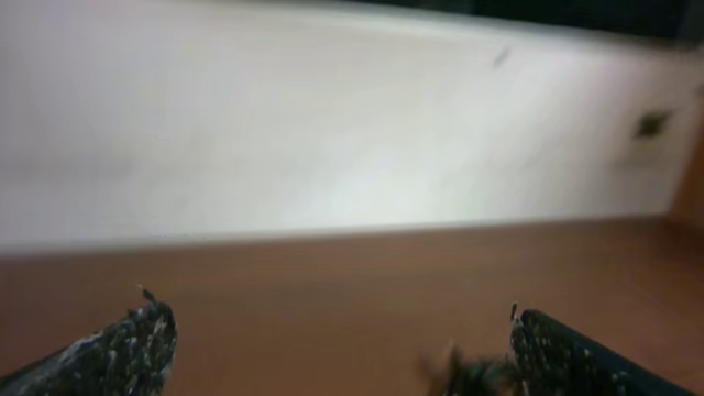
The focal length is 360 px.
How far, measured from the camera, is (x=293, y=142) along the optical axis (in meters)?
0.604

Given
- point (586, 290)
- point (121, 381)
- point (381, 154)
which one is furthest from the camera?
point (381, 154)

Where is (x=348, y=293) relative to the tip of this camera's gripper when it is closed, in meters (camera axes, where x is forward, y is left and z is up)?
(0.395, 0.005, -0.096)

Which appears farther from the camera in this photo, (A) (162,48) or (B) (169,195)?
(B) (169,195)

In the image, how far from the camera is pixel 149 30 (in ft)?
1.631

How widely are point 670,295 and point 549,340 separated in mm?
648

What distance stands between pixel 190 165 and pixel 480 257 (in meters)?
0.507

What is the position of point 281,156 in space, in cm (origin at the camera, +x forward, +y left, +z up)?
(60.6, 12.1, 7.1)

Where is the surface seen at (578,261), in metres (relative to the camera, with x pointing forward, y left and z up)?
(0.630, -0.400, -0.111)

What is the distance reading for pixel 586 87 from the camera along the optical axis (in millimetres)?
720

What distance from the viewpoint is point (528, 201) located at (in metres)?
0.781

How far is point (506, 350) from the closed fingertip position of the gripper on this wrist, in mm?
384

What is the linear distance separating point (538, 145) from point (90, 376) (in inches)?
32.06

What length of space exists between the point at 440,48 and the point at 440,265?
0.370 metres

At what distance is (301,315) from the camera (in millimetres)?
440

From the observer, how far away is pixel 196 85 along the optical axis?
53.6 centimetres

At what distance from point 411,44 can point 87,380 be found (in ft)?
2.063

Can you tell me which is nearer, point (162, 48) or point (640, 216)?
point (162, 48)

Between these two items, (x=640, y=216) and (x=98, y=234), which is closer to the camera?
(x=98, y=234)

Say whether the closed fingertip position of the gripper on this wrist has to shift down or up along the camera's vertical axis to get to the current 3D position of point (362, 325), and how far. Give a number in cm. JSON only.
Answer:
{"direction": "down", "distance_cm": 11.9}

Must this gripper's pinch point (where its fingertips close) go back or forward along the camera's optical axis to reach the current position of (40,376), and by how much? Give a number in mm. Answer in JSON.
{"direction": "back", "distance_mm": 37}

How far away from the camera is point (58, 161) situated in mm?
521

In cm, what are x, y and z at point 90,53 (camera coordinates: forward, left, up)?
(48.9, 36.2, 20.1)

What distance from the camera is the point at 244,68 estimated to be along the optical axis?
54.7 centimetres

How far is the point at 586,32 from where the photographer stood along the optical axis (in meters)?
0.749

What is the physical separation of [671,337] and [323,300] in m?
0.444

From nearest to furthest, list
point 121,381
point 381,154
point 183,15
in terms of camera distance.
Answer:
point 121,381
point 183,15
point 381,154
